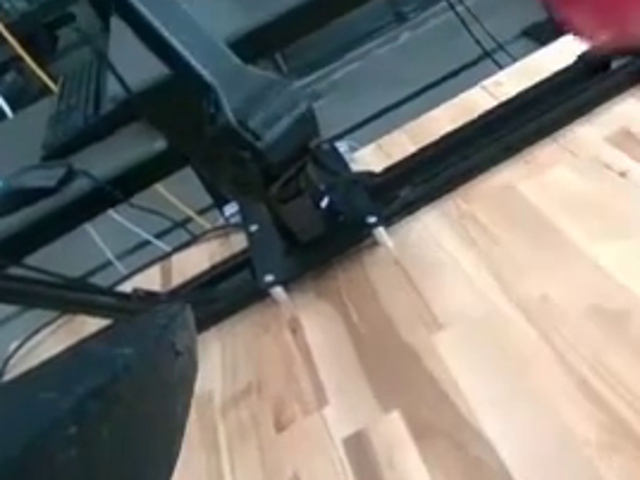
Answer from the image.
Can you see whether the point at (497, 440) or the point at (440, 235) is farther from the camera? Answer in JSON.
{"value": "point at (440, 235)"}

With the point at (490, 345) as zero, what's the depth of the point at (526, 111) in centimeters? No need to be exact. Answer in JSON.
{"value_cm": 21}

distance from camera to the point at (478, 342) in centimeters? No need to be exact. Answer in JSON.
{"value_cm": 54}

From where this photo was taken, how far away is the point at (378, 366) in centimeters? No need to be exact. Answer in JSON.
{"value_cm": 57}

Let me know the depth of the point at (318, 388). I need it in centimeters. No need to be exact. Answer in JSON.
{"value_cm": 58}

